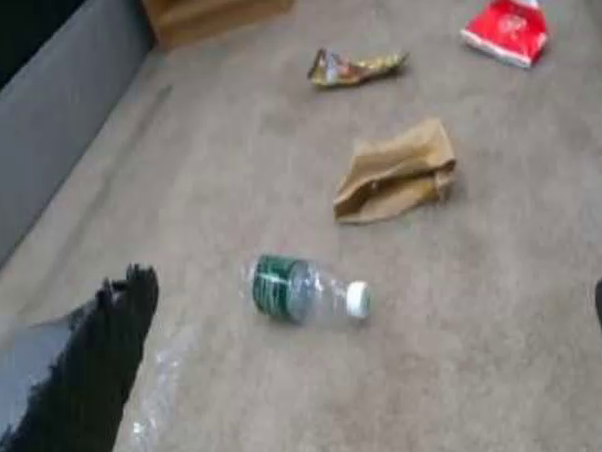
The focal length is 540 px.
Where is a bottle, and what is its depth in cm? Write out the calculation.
Pixel: (305, 291)
Edge pixels: (249, 282), (368, 307)
Span in pixels = √((368 - 249)² + (307 - 282)²) = 122 px
Actual span ≈ 15.7 cm
Distance = focal length × actual span / span in pixels = 540 × 15.7 / 122 = 69.5 cm
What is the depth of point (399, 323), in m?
0.64
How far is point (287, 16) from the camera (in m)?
1.43
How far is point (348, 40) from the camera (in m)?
1.21
